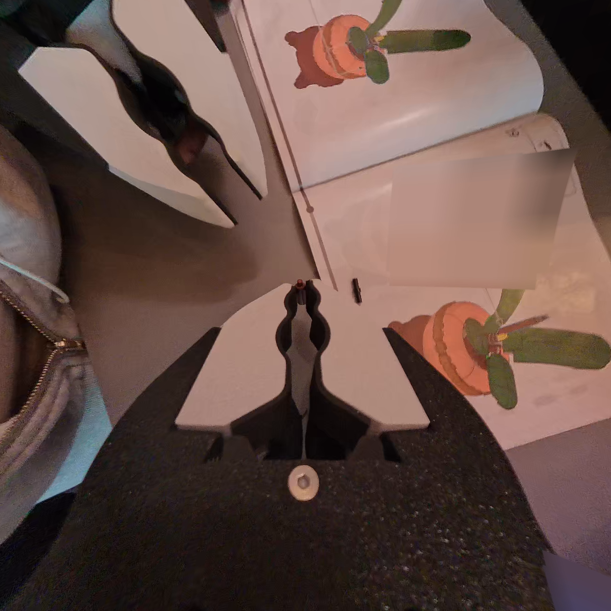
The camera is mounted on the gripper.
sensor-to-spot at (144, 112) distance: 14.6 centimetres
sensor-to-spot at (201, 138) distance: 15.4 centimetres
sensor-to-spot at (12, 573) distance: 23.7 centimetres
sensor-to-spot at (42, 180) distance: 16.2 centimetres
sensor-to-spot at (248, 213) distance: 17.9 centimetres
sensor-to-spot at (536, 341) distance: 15.8 centimetres
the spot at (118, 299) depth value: 17.6 centimetres
